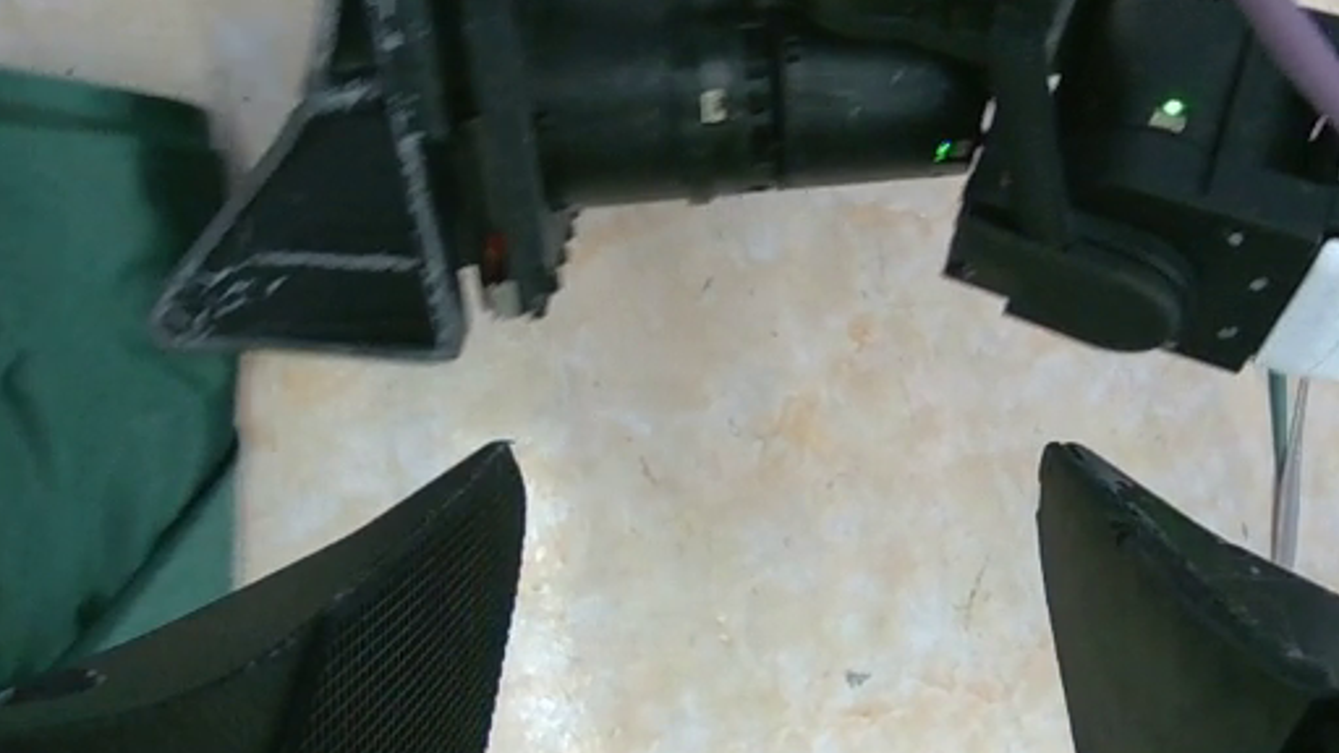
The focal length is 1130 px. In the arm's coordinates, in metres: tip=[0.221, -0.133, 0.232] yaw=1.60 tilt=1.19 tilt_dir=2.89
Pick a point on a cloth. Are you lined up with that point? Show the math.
Cloth: at (27, 495)
Where the gripper would land if lowered straight down: (346, 538)
Offset right in the image: about -0.080 m
Offset up in the image: about 0.006 m
Image right, in the arm's axes = (cos(yaw), sin(yaw)) = (cos(1.60), sin(1.60)) = (-0.029, 1.000)
Image up, in the arm's axes = (-sin(yaw), cos(yaw)) = (-1.000, -0.029)
Move = offset right * image right + offset up * image up = -0.080 * (-0.029, 1.000) + 0.006 * (-1.000, -0.029) = (-0.004, -0.080) m
Target = tip + move = (0.221, -0.133) + (-0.004, -0.080) = (0.217, -0.213) m
Length of the move = sqrt((-0.004)^2 + (-0.080)^2) = 0.080 m
Lined up (within 0.02 m)? 0.080 >= 0.02, so no
